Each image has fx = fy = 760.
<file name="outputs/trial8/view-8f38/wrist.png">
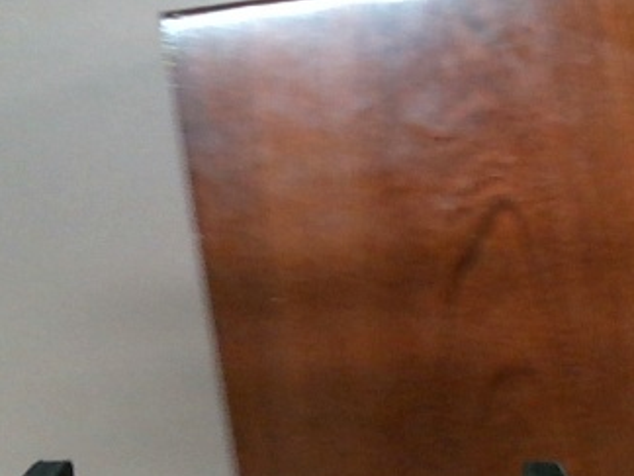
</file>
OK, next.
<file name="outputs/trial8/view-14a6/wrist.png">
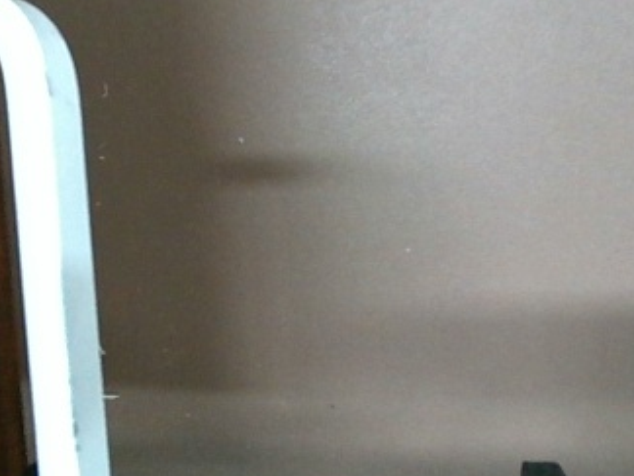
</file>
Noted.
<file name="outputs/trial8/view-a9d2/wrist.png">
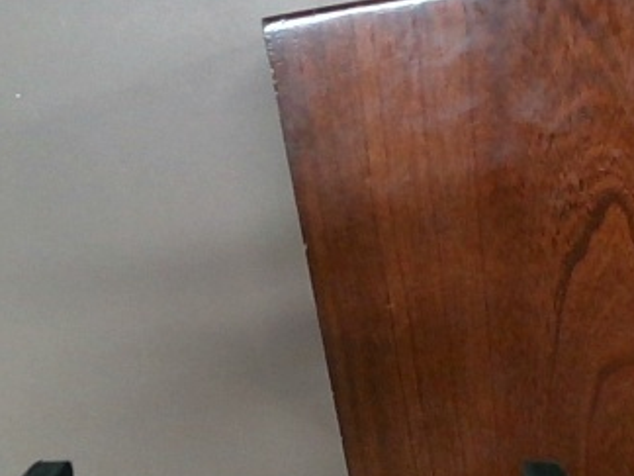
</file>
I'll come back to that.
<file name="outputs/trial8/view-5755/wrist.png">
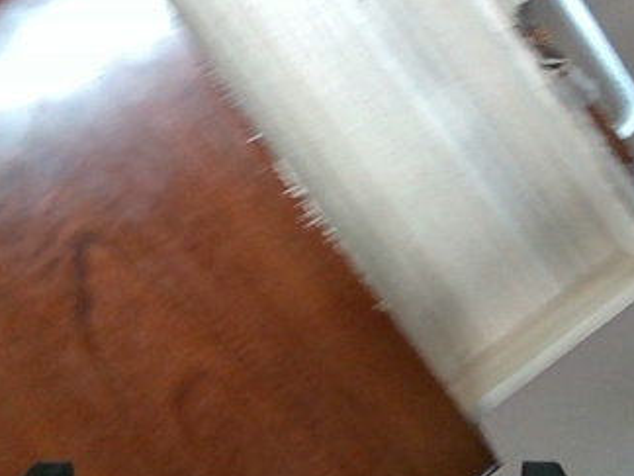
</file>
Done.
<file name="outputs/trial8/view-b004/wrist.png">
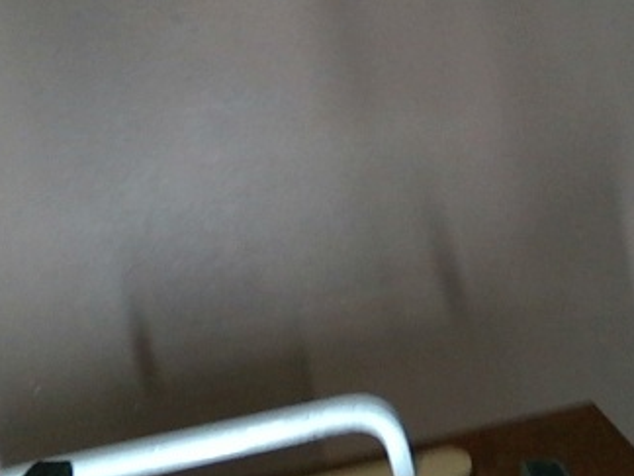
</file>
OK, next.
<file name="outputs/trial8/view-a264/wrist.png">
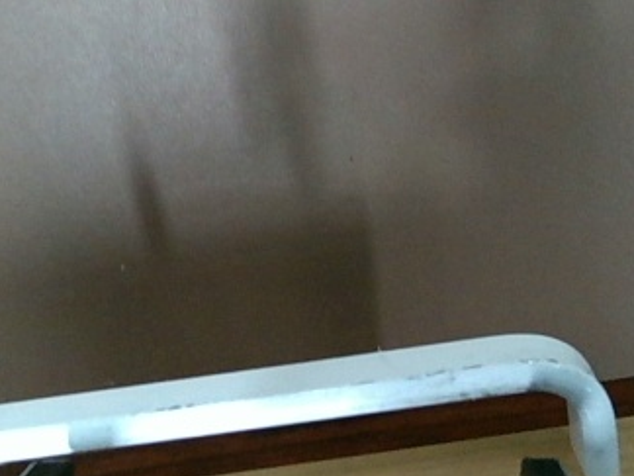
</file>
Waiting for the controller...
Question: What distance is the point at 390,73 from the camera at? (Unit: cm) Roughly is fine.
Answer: 27

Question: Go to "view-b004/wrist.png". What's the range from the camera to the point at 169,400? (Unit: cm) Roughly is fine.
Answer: 42

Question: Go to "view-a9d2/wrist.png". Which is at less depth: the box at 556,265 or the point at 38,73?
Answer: box at 556,265

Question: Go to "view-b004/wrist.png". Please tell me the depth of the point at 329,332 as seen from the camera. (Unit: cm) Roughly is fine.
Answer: 41

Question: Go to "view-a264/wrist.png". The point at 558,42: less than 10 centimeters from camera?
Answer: no

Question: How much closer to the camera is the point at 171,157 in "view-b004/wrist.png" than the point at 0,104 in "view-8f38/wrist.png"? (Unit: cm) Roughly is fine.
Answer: 19

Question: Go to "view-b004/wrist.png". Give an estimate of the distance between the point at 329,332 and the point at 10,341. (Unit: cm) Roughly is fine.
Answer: 17

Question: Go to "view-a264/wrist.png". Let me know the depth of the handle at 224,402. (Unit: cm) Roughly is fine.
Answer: 16

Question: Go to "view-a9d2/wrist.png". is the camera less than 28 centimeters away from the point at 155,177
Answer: no

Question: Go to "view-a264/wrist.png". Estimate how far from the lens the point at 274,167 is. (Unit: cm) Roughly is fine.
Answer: 28

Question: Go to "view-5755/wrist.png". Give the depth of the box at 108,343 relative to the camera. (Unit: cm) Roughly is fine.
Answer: 39

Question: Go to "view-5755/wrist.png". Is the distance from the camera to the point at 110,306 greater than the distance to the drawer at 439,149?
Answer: no

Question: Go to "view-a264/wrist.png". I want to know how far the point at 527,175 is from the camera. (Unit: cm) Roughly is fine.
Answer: 28

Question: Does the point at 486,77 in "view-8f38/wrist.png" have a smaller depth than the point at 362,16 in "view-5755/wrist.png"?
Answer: yes

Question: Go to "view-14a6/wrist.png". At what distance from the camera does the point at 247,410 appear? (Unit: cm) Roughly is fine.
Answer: 28

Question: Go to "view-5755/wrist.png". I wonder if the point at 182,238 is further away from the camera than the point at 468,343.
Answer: no

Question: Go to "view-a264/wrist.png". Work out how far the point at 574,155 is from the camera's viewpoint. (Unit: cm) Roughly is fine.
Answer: 28

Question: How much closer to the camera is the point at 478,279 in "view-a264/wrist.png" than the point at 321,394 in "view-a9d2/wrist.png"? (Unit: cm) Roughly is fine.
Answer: 32

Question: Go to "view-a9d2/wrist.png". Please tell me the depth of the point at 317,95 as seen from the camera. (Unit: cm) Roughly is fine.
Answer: 36

